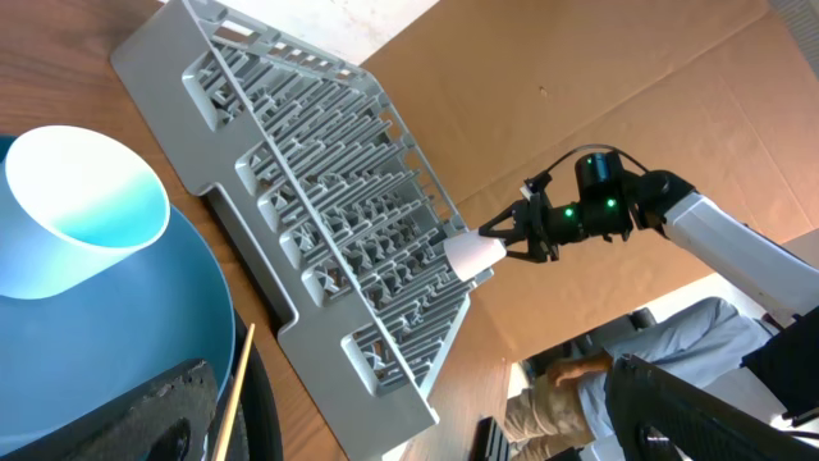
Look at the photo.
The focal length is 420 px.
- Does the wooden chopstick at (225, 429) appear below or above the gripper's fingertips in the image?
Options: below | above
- below
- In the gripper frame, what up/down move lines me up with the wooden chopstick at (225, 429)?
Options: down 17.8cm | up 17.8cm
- down 17.8cm
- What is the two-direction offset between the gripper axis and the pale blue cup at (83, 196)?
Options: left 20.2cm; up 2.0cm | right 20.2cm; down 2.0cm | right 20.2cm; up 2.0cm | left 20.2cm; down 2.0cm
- left 20.2cm; down 2.0cm
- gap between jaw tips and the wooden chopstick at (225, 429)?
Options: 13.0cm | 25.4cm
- 25.4cm
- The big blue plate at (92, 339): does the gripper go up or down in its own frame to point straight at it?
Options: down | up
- down
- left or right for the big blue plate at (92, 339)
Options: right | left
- left
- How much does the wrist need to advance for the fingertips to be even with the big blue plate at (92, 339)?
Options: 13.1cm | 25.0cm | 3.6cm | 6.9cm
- 13.1cm
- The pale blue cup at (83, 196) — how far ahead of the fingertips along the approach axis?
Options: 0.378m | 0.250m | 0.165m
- 0.165m
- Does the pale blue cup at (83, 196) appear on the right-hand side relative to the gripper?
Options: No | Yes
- No
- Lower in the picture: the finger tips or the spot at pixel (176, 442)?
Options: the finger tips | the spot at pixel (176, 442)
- the spot at pixel (176, 442)
